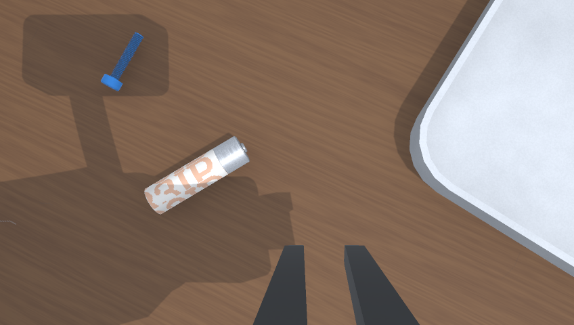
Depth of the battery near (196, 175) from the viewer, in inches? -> It's roughly 7.3 inches from the lens.
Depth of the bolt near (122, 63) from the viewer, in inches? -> It's roughly 8.0 inches from the lens.
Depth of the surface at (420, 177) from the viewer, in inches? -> It's roughly 7.7 inches from the lens.
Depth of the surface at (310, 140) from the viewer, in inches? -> It's roughly 7.9 inches from the lens.
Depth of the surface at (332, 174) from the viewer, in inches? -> It's roughly 7.8 inches from the lens.
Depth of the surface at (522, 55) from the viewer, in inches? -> It's roughly 7.8 inches from the lens.
